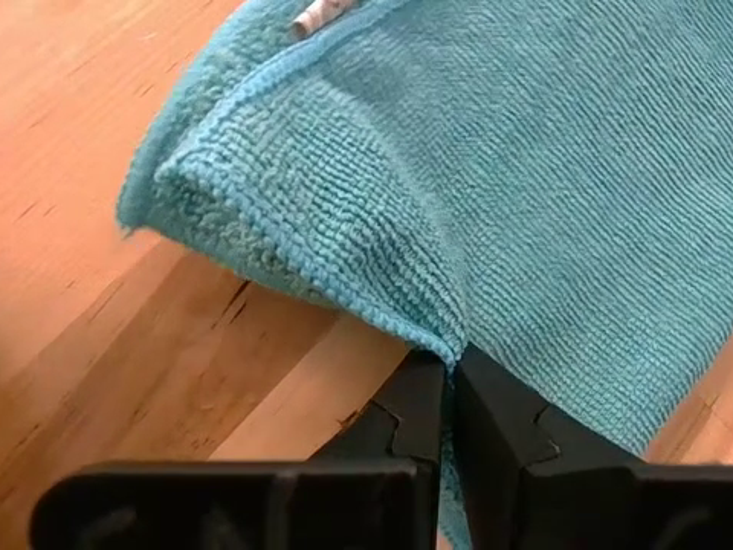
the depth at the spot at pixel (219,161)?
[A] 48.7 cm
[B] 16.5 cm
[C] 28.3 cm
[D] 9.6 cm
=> D
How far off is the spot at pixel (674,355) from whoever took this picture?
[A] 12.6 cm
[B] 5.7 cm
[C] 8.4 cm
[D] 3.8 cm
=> A
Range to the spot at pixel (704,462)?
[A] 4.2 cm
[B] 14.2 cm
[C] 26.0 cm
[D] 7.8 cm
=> B
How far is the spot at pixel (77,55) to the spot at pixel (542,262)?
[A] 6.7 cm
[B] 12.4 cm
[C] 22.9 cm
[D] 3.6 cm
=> B
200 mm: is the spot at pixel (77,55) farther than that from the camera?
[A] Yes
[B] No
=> B
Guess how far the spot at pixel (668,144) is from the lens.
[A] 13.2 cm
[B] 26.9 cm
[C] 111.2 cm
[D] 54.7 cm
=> A
